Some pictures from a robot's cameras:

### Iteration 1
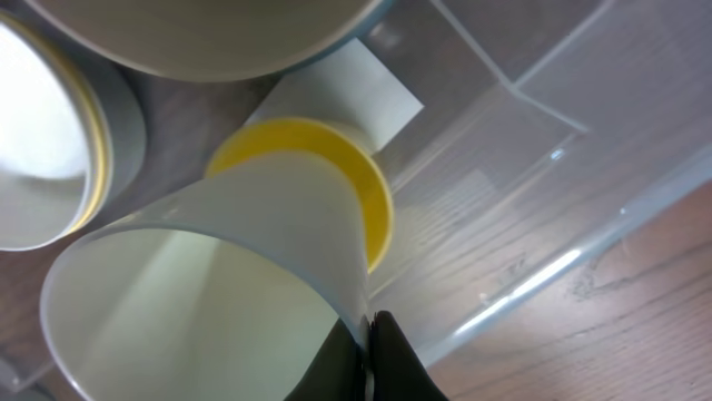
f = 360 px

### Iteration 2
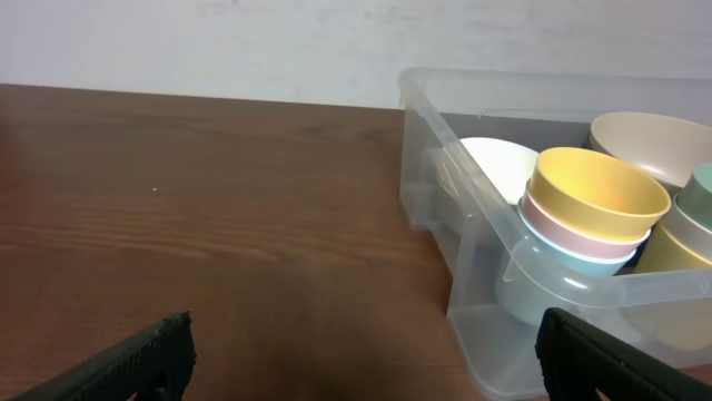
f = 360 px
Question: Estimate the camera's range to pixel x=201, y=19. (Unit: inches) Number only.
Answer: 19.9

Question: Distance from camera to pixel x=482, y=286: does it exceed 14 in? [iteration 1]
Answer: No.

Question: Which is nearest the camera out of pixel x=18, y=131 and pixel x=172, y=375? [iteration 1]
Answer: pixel x=172, y=375

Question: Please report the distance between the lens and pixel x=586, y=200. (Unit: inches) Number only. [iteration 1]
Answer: 8.7

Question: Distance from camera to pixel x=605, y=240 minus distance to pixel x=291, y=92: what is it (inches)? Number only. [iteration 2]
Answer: -14.4

